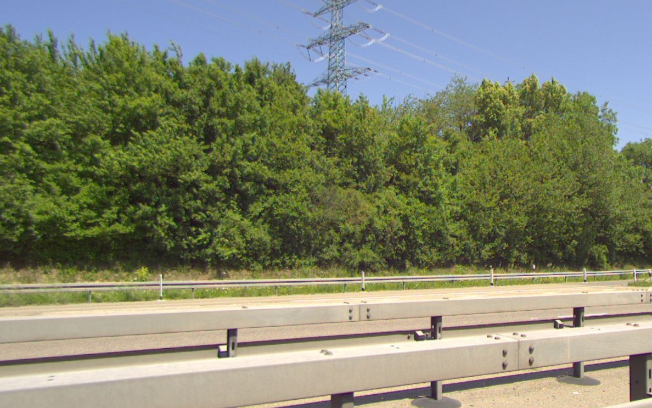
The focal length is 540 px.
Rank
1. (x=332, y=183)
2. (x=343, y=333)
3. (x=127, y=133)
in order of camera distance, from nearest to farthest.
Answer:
(x=343, y=333)
(x=127, y=133)
(x=332, y=183)

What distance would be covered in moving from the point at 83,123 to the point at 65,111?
2.88 ft

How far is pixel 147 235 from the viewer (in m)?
28.3

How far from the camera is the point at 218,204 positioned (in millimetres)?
30084

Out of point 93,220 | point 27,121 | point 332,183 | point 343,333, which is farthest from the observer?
point 332,183

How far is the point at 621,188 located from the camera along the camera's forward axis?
46406mm

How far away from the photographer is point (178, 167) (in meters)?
27.6

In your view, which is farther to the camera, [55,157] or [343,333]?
[55,157]

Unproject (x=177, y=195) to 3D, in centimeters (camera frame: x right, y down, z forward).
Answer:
(-734, -35, 2839)

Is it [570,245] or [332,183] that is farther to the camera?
[570,245]

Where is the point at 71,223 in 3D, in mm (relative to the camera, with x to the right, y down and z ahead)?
(-11349, 888, 26109)

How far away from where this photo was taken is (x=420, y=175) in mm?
38657

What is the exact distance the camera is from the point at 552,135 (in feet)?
141

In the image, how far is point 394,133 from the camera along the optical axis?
39.7 metres

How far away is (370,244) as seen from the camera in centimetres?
3513

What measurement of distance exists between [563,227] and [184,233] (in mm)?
32590

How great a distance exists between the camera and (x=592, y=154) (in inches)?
1755

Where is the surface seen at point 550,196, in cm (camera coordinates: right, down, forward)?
(1805, -67, 4175)

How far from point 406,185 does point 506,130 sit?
10594mm

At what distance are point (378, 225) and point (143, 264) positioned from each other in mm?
14161

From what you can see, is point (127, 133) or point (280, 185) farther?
point (280, 185)

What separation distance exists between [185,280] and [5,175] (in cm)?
954

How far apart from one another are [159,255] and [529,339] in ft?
83.5
